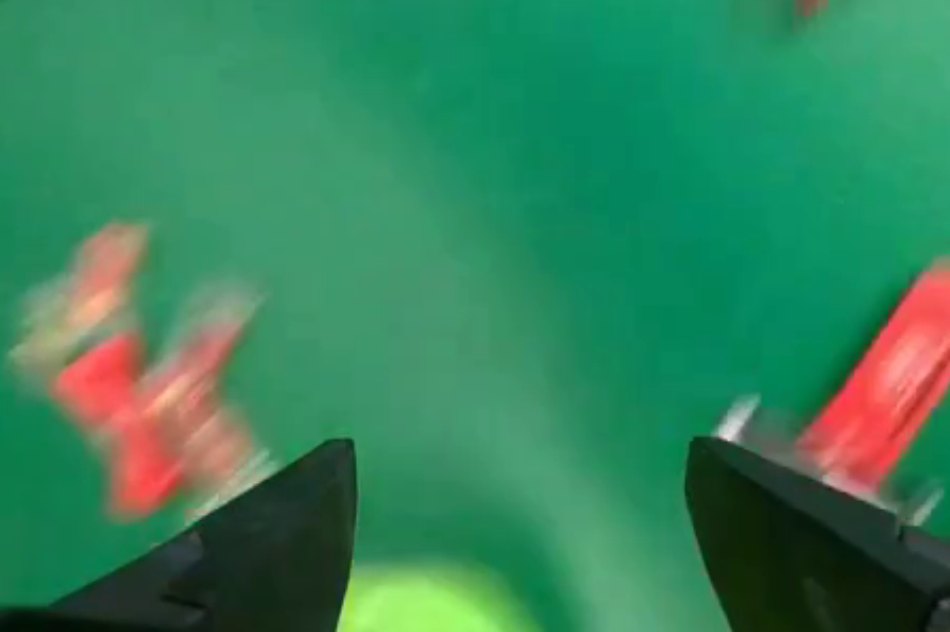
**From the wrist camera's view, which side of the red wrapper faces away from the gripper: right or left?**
Right

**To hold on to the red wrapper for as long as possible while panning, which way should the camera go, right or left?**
Right

